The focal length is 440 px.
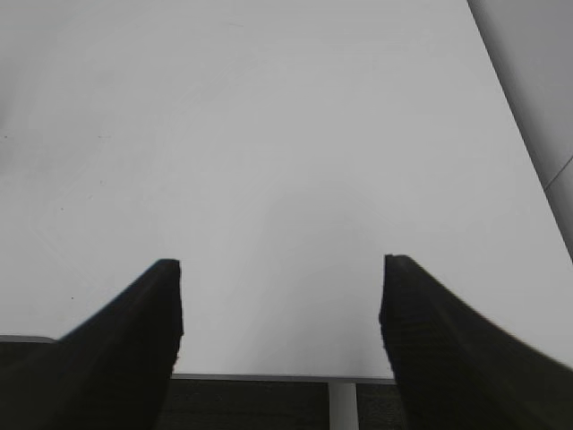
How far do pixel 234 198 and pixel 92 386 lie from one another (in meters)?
0.35

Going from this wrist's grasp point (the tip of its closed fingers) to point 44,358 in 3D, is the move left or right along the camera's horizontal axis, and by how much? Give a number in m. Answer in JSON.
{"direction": "left", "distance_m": 0.040}

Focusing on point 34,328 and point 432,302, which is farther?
point 34,328

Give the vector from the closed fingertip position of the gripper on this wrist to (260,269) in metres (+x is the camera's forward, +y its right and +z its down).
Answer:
(0.251, -0.022, 0.034)

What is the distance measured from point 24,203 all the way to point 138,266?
12.9 centimetres

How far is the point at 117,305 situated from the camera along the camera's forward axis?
0.09m

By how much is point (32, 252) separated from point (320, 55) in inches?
14.67

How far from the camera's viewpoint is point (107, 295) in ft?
1.17

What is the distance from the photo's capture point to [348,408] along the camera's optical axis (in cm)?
90.7

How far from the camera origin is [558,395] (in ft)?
0.20

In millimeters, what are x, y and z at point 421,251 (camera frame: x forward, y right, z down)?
(385, 116, 46)

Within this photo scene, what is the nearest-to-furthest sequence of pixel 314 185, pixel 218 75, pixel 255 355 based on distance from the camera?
1. pixel 255 355
2. pixel 314 185
3. pixel 218 75

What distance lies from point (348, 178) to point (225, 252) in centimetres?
14.0

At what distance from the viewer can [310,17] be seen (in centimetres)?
57.6

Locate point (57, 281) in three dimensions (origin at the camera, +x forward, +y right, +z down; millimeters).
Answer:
(361, -188, 67)

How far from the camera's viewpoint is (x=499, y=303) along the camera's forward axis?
1.178ft

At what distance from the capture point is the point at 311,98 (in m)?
0.49

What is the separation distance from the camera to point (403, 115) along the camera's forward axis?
0.48 metres

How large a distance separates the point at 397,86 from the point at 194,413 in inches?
32.23

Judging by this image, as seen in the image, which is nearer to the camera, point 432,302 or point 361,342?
point 432,302

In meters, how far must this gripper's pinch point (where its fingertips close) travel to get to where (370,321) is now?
0.25

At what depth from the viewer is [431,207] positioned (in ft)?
1.35

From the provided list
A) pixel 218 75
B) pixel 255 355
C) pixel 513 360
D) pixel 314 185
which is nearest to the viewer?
pixel 513 360

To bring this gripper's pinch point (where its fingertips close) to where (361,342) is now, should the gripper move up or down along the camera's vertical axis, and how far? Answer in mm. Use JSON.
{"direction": "down", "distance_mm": 85}

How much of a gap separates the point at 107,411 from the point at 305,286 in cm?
29.7

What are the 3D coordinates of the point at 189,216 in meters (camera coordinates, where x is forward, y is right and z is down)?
(0.400, -0.090, 0.016)

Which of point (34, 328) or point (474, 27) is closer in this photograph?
point (34, 328)
